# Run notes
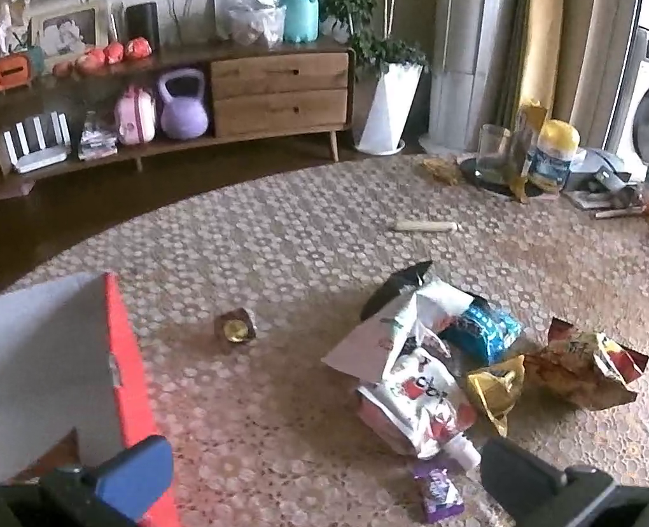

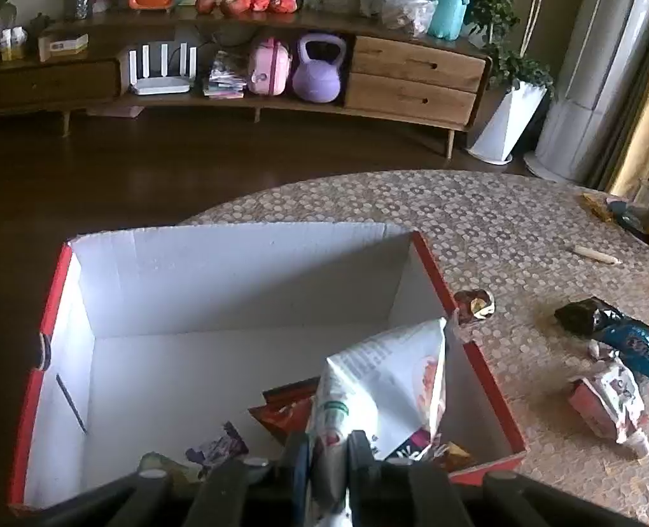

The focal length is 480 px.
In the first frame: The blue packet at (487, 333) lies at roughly 40.1 cm from the camera.
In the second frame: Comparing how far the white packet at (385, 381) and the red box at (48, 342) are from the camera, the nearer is the white packet.
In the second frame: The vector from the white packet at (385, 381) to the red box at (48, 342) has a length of 20.8 cm.
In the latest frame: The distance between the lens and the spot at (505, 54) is 164.2 cm.
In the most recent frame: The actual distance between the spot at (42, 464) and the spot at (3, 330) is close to 102.8 cm.
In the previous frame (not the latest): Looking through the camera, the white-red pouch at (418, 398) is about 33.9 cm away.
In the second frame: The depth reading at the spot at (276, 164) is 167.8 cm.
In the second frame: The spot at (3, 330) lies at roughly 100.4 cm from the camera.
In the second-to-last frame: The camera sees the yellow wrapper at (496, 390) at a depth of 34.1 cm.
